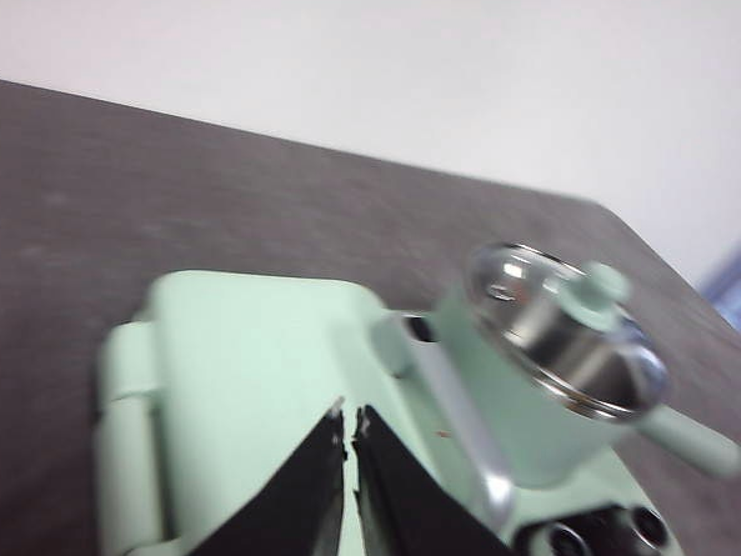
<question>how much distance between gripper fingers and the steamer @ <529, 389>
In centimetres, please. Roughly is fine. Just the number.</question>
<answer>24</answer>
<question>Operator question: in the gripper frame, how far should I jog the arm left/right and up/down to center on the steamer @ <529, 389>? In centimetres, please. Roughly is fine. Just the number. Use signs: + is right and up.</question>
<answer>(11, -10)</answer>
